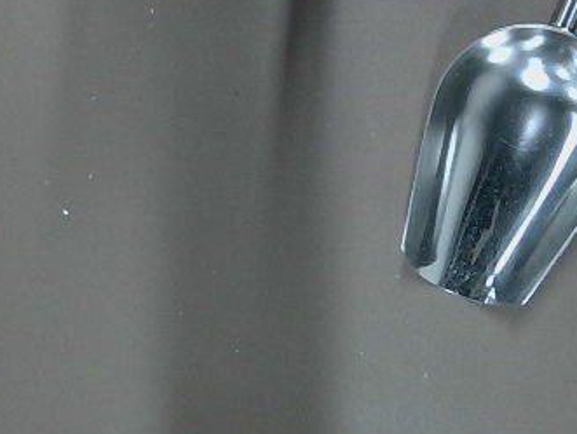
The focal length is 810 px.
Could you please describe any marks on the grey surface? The grey surface has a few tiny, pale specks scattered across it.
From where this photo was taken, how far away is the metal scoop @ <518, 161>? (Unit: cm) 38.9 centimeters
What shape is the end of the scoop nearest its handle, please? Rounded, like a dome
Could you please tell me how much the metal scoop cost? I'm sorry, but I can't tell the scoop's price from the photo.
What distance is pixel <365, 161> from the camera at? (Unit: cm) 43.3 centimeters
